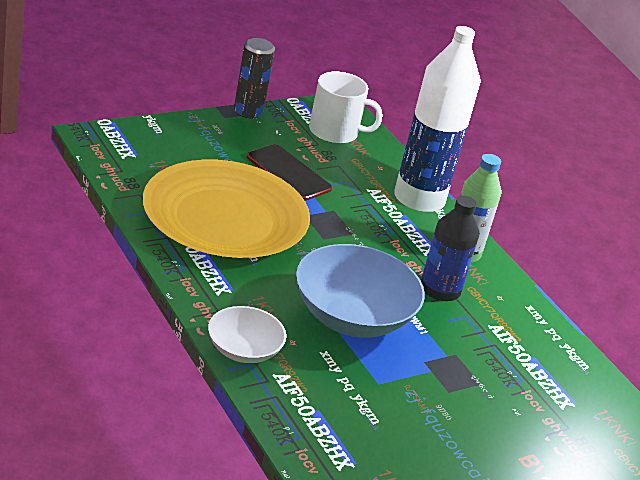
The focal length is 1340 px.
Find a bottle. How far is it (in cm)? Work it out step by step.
Position in the image: (451, 251)
Edges: (432, 242), (472, 254)
Apparent size = sqrt((472 - 432)^2 + (254 - 242)^2) = 42 px
Real size: about 6.1 cm
Distance from the camera = focal length * real size / apparent size = 1340 * 6.1 / 42 = 194.6 cm
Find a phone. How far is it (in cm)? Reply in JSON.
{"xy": [290, 171], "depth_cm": 220.7}
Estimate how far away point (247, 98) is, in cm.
230.9
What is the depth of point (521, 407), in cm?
184.5
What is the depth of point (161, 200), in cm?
206.4
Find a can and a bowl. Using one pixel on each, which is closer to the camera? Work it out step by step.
Can: pixel (254, 77), depth: about 228.4 cm
Bowl: pixel (246, 334), depth: about 185.7 cm
Compare the depths: 185.7 < 228.4
Closer: bowl
